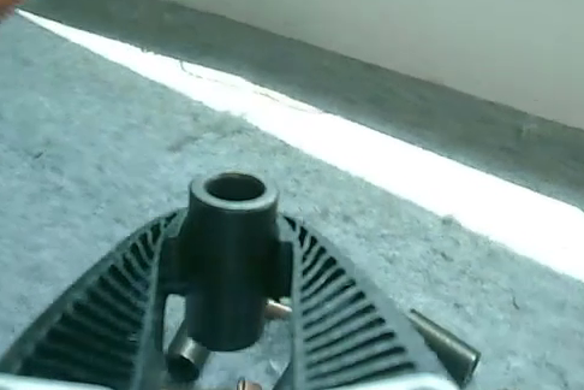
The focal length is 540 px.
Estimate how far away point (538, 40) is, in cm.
43.3
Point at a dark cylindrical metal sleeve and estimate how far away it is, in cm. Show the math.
Pixel: (230, 243)
Edge pixels: (228, 173), (228, 350)
Span in pixels = 350 - 173 = 177 px
True span ≈ 3.9 cm
Depth = focal length * true span / span in pixels = 540 * 3.9 / 177 = 11.9 cm
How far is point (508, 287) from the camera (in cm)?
29.2
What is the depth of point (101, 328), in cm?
8.7
